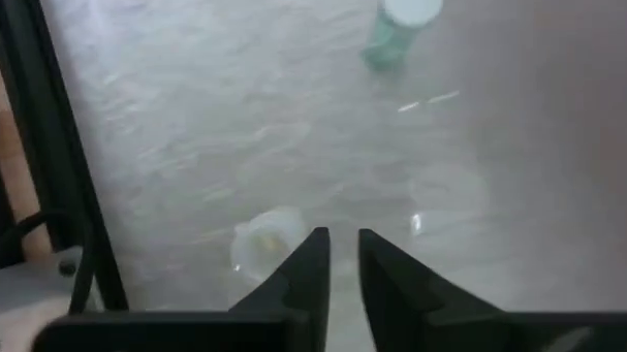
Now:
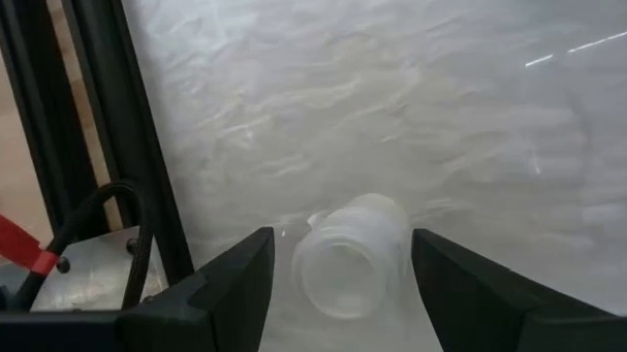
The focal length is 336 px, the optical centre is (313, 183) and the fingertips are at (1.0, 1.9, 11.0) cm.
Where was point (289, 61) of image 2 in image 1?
[213, 112]
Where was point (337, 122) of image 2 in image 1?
[252, 158]
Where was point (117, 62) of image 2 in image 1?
[50, 102]
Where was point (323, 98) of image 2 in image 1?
[241, 141]
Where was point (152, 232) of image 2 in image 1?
[89, 253]
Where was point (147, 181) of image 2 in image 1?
[81, 208]
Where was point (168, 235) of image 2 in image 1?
[101, 255]
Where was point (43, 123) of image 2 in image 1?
out of view
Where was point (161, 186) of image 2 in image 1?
[92, 212]
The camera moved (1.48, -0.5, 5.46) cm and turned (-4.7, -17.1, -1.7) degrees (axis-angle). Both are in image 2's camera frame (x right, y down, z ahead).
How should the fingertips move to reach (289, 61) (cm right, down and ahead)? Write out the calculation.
In image 1: (213, 112)
Lens distortion: small
With the camera's turn undone = (213, 112) rotated by (4.7, 17.1, 1.7) degrees = (318, 85)
Disparity in x = 318 - 289 = 29 px
Pixels from centre = 318 - 313 = 5 px
Depth = (focal length × move right - pixels from centre × move ahead) / disparity = (336 × 1.48 - 5 × 5.46) / 29 = (497.28 - 27.3) / 29 = 469.98 / 29 = 16.2 cm
Right of the camera = (x - centre x) × depth / focal length = (289 - 313) × 16.2 / 336 = -1.2 cm
Down from the camera = (y - centre y) × depth / focal length = (61 - 183) × 16.2 / 336 = -5.9 cm
Offset = (right, down, depth) - fingertips = (-1.2, -5.9, 16.2) - (1.0, 1.9, 11.0) = (-2.2, -7.8, 5.2) cm
If I closed now, would that point be between the fingertips? no
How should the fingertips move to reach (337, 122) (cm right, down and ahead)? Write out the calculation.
In image 1: (252, 158)
Lens distortion: small
With the camera's turn undone = (252, 158) rotated by (4.7, 17.1, 1.7) degrees = (354, 130)
Disparity in x = 354 - 337 = 17 px
Pixels from centre = 354 - 313 = 41 px
Depth = (focal length × move right - pixels from centre × move ahead) / disparity = (336 × 1.48 - 41 × 5.46) / 17 = (497.28 - 223.86) / 17 = 273.42 / 17 = 16.1 cm
Right of the camera = (x - centre x) × depth / focal length = (337 - 313) × 16.1 / 336 = 1.2 cm
Down from the camera = (y - centre y) × depth / focal length = (122 - 183) × 16.1 / 336 = -2.9 cm
Offset = (right, down, depth) - fingertips = (1.2, -2.9, 16.1) - (1.0, 1.9, 11.0) = (0.2, -4.8, 5.1) cm
If I closed now, would that point be between the fingertips? no
